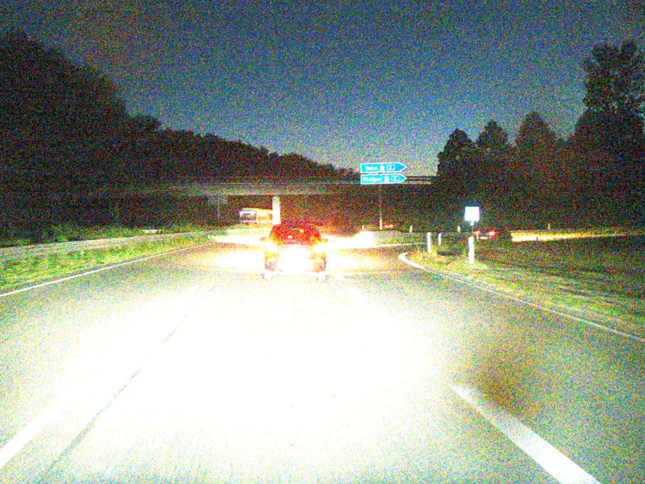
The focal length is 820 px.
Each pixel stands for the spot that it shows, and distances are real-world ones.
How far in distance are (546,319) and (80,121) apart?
6825cm

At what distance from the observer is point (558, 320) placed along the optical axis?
45.5 feet

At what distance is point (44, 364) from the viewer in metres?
8.65

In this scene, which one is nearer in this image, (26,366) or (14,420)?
(14,420)

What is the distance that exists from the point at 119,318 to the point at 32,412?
6229mm

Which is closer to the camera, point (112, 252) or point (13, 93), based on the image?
point (112, 252)

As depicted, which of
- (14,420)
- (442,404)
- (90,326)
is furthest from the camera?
(90,326)

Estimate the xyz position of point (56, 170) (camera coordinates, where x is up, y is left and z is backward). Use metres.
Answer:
(5.74, 22.38, -68.32)

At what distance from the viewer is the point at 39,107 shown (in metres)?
66.2

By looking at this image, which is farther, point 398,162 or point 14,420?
point 398,162

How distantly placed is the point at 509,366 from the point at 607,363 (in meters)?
1.25

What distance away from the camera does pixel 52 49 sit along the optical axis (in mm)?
74471

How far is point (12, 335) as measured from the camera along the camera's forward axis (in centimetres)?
1068

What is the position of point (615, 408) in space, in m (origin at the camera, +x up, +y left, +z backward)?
(-1.34, -2.49, -7.20)

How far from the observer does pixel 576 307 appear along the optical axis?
15.7m

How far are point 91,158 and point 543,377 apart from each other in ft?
225

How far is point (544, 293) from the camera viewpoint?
17.7 metres

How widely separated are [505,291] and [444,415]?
1345cm

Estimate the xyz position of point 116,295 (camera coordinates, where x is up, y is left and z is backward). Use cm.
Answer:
(-103, 419, -1660)

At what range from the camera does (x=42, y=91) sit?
6959 centimetres

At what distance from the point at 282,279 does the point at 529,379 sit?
1409cm

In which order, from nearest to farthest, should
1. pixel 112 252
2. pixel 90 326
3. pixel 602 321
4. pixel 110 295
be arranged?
pixel 90 326
pixel 602 321
pixel 110 295
pixel 112 252

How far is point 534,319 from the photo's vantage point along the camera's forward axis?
13.9 metres
